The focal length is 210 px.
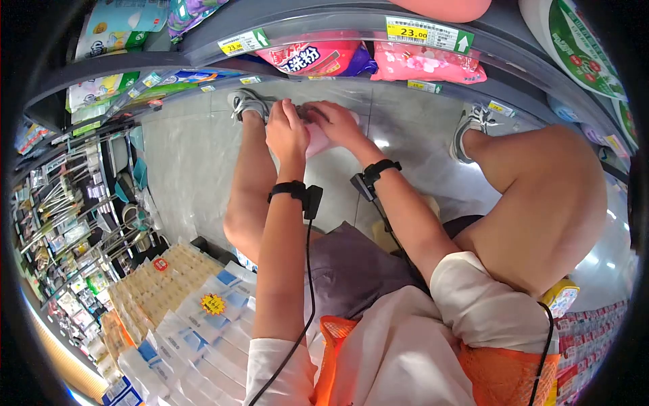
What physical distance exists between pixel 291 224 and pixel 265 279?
10.0 cm

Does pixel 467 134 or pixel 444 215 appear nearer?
pixel 467 134

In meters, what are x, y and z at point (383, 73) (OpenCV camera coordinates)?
(0.137, -0.315, 0.427)

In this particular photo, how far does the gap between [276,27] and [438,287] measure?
1.406 ft

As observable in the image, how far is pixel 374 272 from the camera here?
0.43 meters

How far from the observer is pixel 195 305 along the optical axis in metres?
0.71

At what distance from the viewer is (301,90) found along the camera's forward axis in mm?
673

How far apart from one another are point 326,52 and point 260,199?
36.7 cm

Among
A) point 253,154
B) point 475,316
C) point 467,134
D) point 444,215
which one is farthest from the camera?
point 444,215

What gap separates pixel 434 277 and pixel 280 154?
0.36 metres

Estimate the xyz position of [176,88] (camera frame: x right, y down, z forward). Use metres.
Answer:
(-0.632, -0.477, 0.596)

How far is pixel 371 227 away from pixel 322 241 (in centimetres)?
33.6

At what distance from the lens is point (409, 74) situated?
0.40 meters

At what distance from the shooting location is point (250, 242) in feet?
1.40

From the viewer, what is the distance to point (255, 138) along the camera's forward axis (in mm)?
592

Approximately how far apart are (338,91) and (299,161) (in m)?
0.38

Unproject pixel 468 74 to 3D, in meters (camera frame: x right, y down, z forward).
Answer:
(0.333, -0.300, 0.335)

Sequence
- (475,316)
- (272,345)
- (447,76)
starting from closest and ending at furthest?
1. (475,316)
2. (272,345)
3. (447,76)

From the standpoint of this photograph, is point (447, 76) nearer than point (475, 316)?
No

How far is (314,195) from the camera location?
420 millimetres

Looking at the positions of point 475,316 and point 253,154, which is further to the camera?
point 253,154

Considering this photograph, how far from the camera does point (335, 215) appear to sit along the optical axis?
0.80 metres

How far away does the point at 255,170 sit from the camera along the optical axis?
52.1cm
